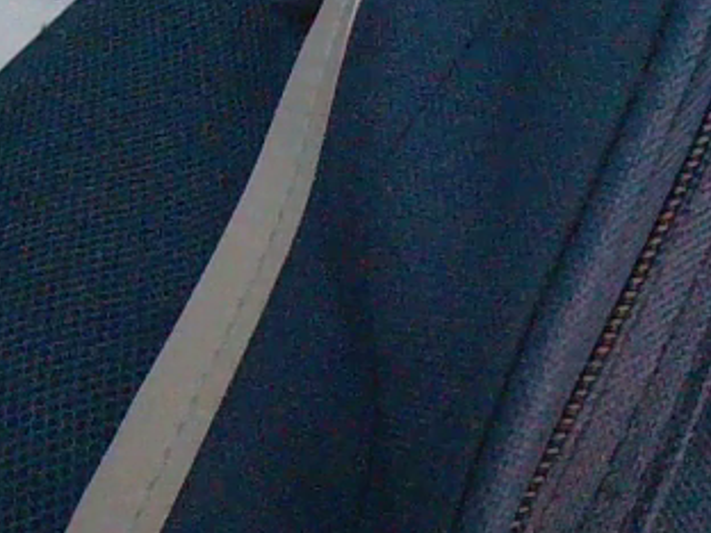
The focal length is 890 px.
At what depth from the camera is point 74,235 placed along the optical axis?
0.408ft

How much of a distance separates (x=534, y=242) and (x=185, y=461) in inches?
1.94

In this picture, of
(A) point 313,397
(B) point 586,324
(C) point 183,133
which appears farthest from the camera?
(C) point 183,133

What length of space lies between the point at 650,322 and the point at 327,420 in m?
0.041

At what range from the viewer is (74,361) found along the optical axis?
11.5cm

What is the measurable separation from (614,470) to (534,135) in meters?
0.036

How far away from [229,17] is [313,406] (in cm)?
6.7

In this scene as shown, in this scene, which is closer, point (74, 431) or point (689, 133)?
point (689, 133)

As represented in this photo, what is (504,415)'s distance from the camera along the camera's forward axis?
0.079 metres

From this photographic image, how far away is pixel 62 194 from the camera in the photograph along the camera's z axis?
0.128 metres

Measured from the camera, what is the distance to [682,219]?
0.278 feet

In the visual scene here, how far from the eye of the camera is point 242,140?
0.426 feet

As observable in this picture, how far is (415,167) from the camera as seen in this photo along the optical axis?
0.338 ft

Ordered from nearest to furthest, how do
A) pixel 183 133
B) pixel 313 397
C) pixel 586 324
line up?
pixel 586 324, pixel 313 397, pixel 183 133

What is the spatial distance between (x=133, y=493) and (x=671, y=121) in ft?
0.236

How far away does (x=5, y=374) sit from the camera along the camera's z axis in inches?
4.53

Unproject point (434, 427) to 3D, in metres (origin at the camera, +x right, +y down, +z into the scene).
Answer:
(0.008, 0.016, 0.088)

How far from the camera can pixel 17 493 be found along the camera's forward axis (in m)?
0.107

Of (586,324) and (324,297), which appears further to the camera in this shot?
(324,297)

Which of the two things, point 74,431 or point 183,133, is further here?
point 183,133

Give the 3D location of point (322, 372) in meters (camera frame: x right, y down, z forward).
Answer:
(-0.004, 0.013, 0.108)

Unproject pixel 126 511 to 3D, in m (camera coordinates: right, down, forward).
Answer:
(-0.026, 0.028, 0.103)
